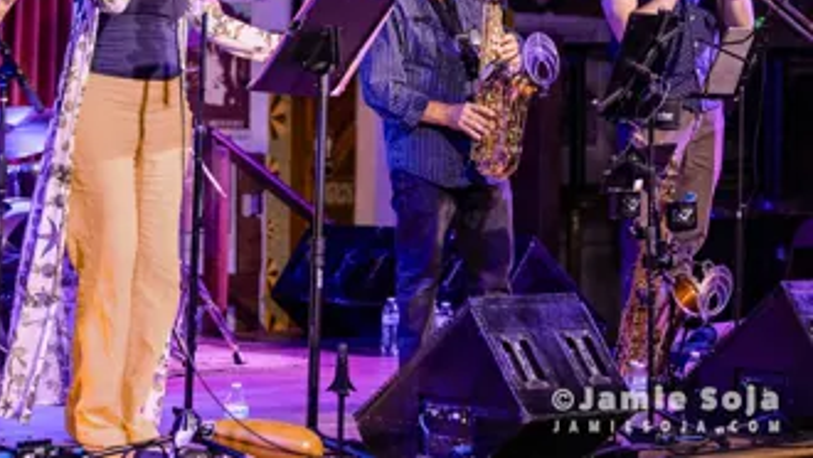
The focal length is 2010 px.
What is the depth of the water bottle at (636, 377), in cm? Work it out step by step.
Opposite edges: (635, 359), (636, 400)
Real size: about 16.1 cm
Size in pixels = sqrt((636 - 635)^2 + (400 - 359)^2) = 41 px
Distance from the camera = focal length * real size / size in pixels = 2010 * 16.1 / 41 = 789.3 cm
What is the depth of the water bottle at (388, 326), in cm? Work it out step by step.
Opposite edges: (390, 296), (388, 356)
Real size: about 32.8 cm
Size in pixels = sqrt((390 - 388)^2 + (356 - 296)^2) = 60 px
Distance from the camera = focal length * real size / size in pixels = 2010 * 32.8 / 60 = 1098.8 cm
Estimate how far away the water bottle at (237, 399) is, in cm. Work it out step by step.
Opposite edges: (233, 381), (243, 418)
Real size: about 15.6 cm
Size in pixels = sqrt((243 - 233)^2 + (418 - 381)^2) = 38 px
Distance from the camera = focal length * real size / size in pixels = 2010 * 15.6 / 38 = 825.2 cm
